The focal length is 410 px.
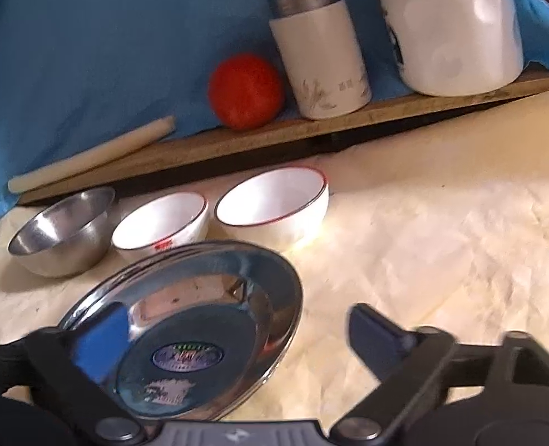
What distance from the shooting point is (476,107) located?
0.308 meters

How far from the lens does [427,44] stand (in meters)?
0.273

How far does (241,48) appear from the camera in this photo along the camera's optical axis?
36.7 cm

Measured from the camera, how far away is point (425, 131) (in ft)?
1.096

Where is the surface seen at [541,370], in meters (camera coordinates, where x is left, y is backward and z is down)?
(-0.060, -0.073, 0.033)

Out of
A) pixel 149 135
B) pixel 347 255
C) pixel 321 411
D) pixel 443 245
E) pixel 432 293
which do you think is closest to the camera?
pixel 321 411

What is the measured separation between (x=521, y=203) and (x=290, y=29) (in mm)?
220

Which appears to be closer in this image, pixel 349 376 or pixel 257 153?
pixel 349 376

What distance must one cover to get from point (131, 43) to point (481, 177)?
37.2 cm

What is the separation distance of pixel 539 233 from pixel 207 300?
21.8 cm

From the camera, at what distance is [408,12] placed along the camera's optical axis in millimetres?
267

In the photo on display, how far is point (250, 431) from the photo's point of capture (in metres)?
0.057

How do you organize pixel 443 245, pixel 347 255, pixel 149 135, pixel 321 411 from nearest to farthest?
pixel 321 411
pixel 443 245
pixel 347 255
pixel 149 135

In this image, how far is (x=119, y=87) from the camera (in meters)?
0.429

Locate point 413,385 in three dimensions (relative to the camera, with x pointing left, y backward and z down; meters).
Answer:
(-0.026, -0.070, 0.030)

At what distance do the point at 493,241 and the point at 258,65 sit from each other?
9.60 inches

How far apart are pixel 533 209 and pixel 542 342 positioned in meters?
0.120

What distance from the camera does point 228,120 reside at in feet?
1.205

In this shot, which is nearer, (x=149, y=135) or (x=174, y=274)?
(x=174, y=274)

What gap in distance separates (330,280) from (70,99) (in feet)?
1.238

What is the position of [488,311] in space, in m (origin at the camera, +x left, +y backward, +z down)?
(-0.113, -0.192, 0.046)

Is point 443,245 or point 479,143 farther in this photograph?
point 479,143

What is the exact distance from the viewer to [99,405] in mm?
60
